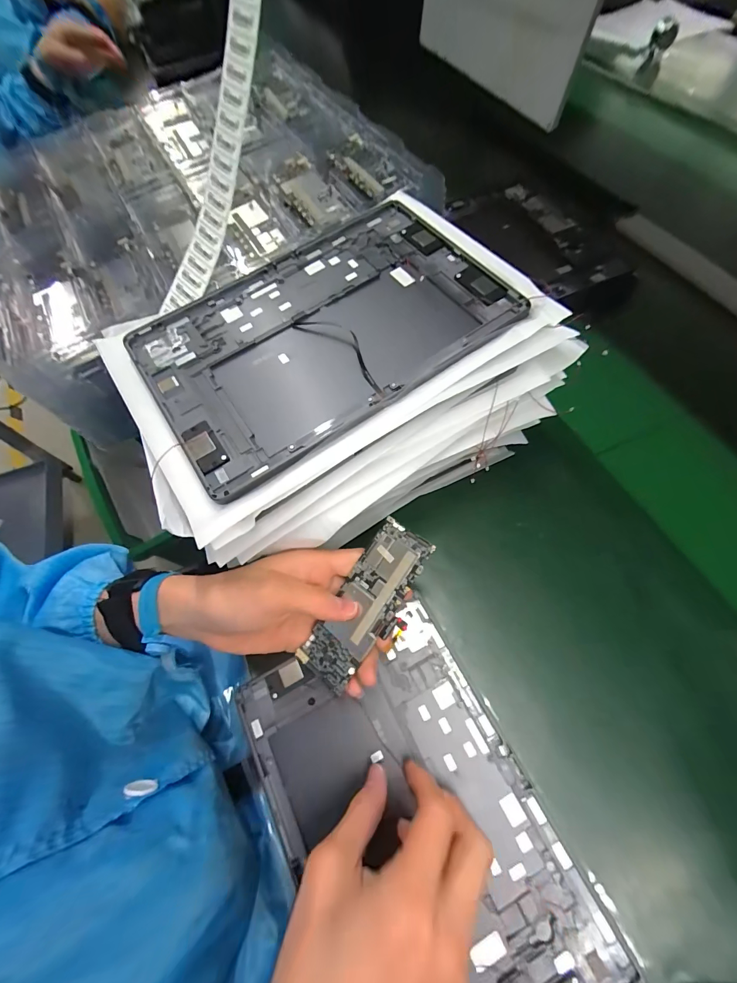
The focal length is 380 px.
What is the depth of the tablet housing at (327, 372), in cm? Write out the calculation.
Endpoints: (173, 434), (476, 262)
Physical size ≈ 26.0 cm
Size in pixels = √((476 - 173)² + (434 - 262)²) = 348 px
Distance from the camera = focal length · physical size / size in pixels = 380 · 26.0 / 348 = 28.4 cm
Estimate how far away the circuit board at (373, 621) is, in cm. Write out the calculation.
Endpoints: (418, 535), (322, 680)
Physical size ≈ 12.6 cm
Size in pixels = √((418 - 322)² + (680 - 535)²) = 174 px
Distance from the camera = focal length · physical size / size in pixels = 380 · 12.6 / 174 = 27.5 cm
